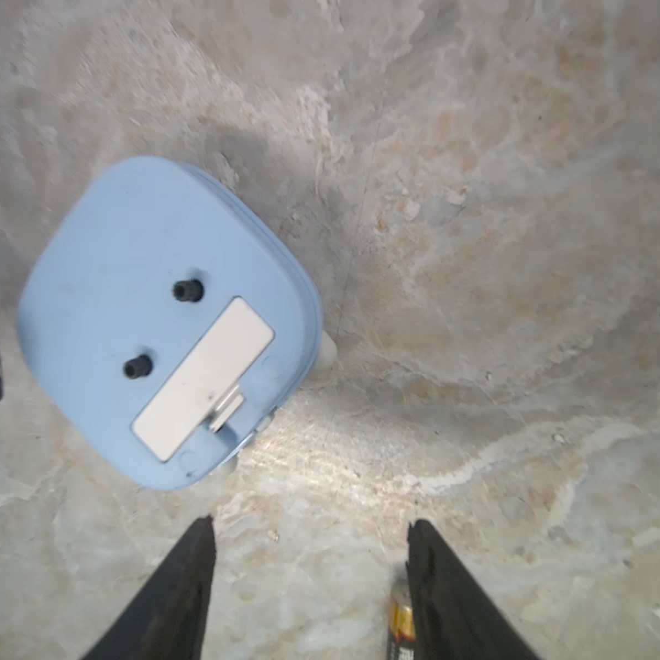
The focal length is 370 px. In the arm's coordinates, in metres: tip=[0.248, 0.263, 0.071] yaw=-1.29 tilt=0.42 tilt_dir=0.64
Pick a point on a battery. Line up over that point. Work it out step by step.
Battery: at (400, 612)
Spot straight below the gripper: (341, 449)
Error right in the picture ~ 0.025 m
Error up in the picture ~ -0.057 m
Picture right, in the arm's axes = (cos(yaw), sin(yaw)) = (cos(-1.29), sin(-1.29)) = (0.277, -0.961)
Picture up, in the arm's axes = (-sin(yaw), cos(yaw)) = (0.961, 0.277)
Move = error right * picture right + error up * picture up = 0.025 * (0.277, -0.961) + (-0.057) * (0.961, 0.277) = (-0.048, -0.040) m
New position = tip + move = (0.248, 0.263) + (-0.048, -0.040) = (0.200, 0.223) m
Distance to move = sqrt((-0.048)**2 + (-0.040)**2) = 0.062 m
Lined up already (within 0.02 m)? 0.062 >= 0.02, so no
